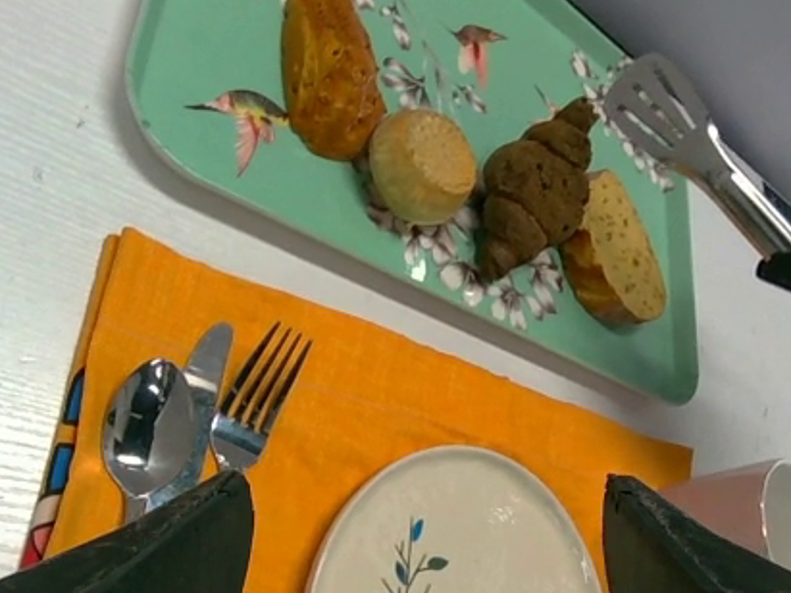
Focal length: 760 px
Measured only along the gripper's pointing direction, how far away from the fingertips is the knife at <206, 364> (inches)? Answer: Approximately 5.6 inches.
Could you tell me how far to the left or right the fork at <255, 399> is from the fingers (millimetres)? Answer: Left: 84 millimetres.
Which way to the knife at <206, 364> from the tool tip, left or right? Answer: Left.
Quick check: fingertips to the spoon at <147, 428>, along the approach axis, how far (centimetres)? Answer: Approximately 9.9 centimetres.
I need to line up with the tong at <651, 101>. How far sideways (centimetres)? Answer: Right: 11.6 centimetres.
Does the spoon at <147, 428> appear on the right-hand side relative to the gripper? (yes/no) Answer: No.
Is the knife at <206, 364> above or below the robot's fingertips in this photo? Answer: Above.
